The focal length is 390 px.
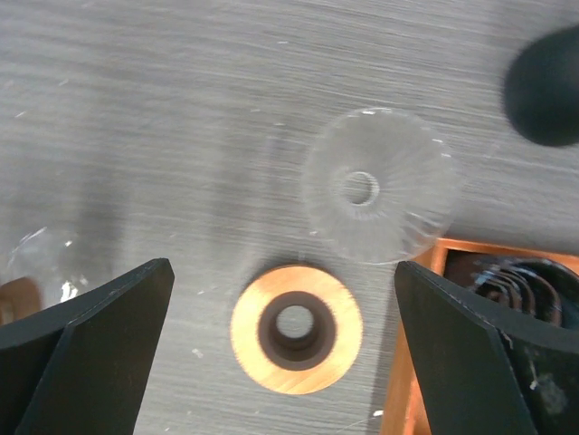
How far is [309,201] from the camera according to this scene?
317 millimetres

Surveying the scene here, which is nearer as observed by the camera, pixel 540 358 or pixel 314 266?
pixel 540 358

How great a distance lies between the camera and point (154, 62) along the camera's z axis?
0.31 meters

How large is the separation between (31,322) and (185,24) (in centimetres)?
28.3

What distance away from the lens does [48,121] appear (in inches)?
12.12

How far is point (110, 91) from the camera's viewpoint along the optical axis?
0.31 metres

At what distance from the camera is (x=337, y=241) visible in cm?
31.9

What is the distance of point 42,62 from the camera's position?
306 millimetres

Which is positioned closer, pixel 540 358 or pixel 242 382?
pixel 540 358

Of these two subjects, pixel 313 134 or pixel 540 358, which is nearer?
pixel 540 358

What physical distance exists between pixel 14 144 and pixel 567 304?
1.392 ft

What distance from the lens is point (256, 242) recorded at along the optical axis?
318 millimetres

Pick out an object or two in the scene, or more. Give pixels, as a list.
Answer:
- clear glass dripper (380,186)
- wooden ring (297,327)

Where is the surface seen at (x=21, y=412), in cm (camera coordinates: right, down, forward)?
(-4.7, 3.4, 6.7)

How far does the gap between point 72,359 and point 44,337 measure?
0.033 ft

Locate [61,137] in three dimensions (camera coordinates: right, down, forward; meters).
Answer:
(-0.181, -0.064, 0.309)

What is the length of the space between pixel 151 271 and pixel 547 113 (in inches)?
11.54

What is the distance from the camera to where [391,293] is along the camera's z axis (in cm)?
32.3
